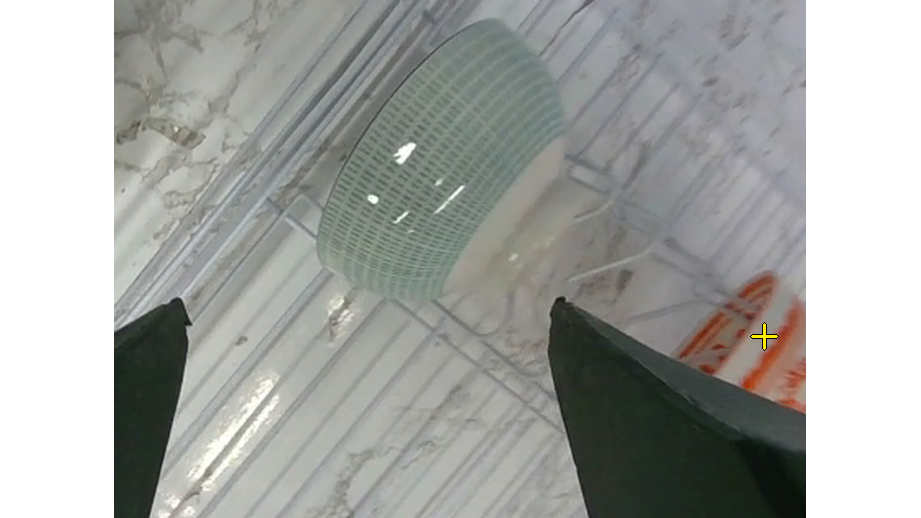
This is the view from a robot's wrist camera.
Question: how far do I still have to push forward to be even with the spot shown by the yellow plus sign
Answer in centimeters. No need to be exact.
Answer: 3

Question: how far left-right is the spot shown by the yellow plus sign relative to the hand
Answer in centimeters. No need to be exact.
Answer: 14 to the right

